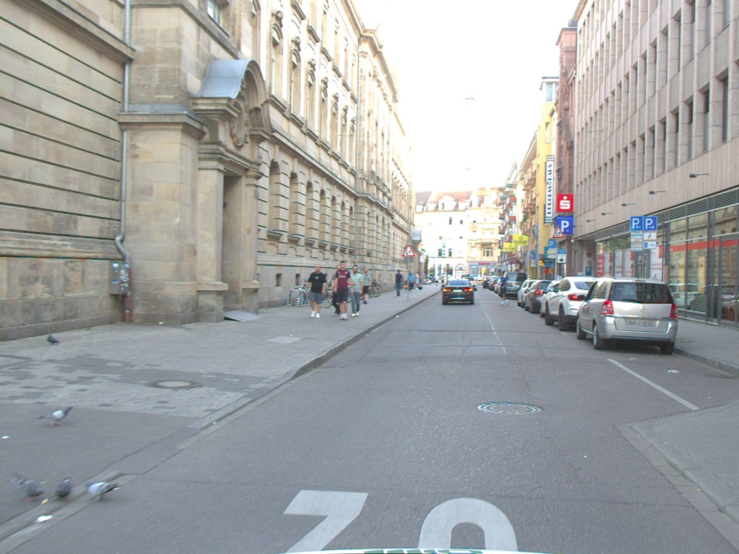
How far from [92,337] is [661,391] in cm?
1062

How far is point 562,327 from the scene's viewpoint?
22496mm

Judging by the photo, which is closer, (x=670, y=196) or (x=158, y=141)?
(x=158, y=141)

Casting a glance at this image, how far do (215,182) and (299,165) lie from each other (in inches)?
576

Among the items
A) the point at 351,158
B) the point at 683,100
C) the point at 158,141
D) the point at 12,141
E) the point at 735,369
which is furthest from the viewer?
the point at 351,158

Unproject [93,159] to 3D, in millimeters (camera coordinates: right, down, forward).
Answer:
(-6334, -2576, 17208)

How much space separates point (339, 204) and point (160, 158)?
87.7 ft

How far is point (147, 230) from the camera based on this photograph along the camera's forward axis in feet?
60.8

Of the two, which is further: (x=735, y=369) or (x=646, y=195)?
(x=646, y=195)

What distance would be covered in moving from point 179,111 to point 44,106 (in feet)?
12.5

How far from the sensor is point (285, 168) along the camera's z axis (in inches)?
1237

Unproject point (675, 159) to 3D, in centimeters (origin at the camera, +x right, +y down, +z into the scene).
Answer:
(1180, -431, 2845)

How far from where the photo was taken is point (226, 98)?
19.2 meters

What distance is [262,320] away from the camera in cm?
2138

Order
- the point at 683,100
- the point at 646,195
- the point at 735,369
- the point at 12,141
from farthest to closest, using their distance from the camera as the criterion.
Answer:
the point at 646,195 → the point at 683,100 → the point at 12,141 → the point at 735,369

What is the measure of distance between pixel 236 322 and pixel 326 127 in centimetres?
2249

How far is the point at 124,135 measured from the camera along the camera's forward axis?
18636 millimetres

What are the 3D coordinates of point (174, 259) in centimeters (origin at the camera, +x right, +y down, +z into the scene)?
(-480, -41, 1845)

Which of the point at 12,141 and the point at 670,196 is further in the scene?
the point at 670,196

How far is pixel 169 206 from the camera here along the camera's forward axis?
18.5 m

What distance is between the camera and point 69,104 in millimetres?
16171

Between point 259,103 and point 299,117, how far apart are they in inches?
461

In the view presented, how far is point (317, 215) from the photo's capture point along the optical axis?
126 ft
